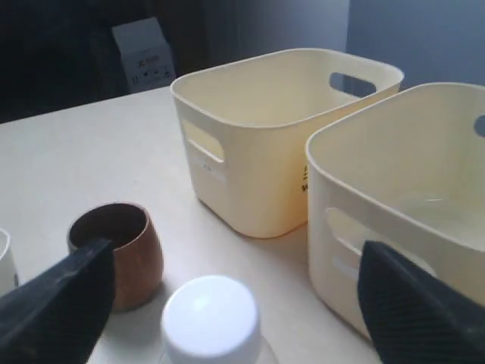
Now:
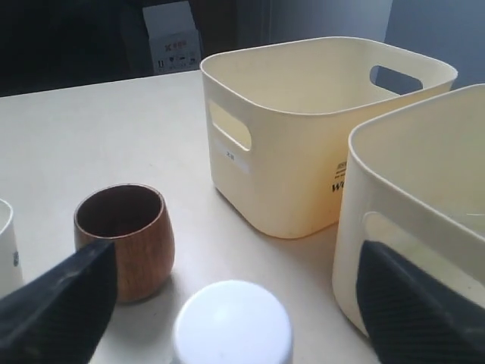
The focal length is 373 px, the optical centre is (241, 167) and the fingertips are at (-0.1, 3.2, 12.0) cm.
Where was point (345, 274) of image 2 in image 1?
[318, 265]
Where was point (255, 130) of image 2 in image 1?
[226, 144]
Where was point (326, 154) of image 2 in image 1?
[293, 159]
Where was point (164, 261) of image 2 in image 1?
[153, 269]
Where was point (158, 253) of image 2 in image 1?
[147, 263]
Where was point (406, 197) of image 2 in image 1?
[356, 194]
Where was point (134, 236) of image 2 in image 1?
[124, 249]
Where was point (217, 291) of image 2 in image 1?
[196, 286]
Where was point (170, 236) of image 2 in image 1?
[157, 247]
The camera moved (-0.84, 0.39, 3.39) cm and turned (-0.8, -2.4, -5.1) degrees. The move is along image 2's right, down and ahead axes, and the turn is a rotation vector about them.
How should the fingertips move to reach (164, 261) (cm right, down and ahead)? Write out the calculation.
Same point in image 1: (153, 269)
Lens distortion: small
With the camera's turn undone = (153, 269) rotated by (0.8, 2.4, 5.1) degrees = (161, 255)
Disparity in y = 255 - 261 = -6 px, too small to triangulate
Estimated depth ≈ 30.0 cm
Right of the camera = (x - centre x) * depth / focal length = (164 - 241) * 30.0 / 373 = -6.2 cm
Down from the camera = (y - centre y) * depth / focal length = (261 - 167) * 30.0 / 373 = 7.6 cm
Offset = (right, down, depth) - fingertips = (-6.2, 7.6, 30.0) - (-0.1, 3.2, 12.0) = (-6.1, 4.4, 18.0) cm
Would closing now pinch that exact spot? no
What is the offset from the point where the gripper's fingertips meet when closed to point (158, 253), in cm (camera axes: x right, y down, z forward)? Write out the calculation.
Same point in image 1: (147, 263)
Lens distortion: small
With the camera's turn undone = (147, 263) rotated by (0.8, 2.4, 5.1) degrees = (156, 249)
Disparity in y = 249 - 253 = -4 px, too small to triangulate
Estimated depth ≈ 29.0 cm
Right of the camera = (x - centre x) * depth / focal length = (158 - 241) * 29.0 / 373 = -6.5 cm
Down from the camera = (y - centre y) * depth / focal length = (253 - 167) * 29.0 / 373 = 6.7 cm
Offset = (right, down, depth) - fingertips = (-6.5, 6.7, 29.0) - (-0.1, 3.2, 12.0) = (-6.4, 3.5, 17.0) cm
Would closing now pinch that exact spot? no
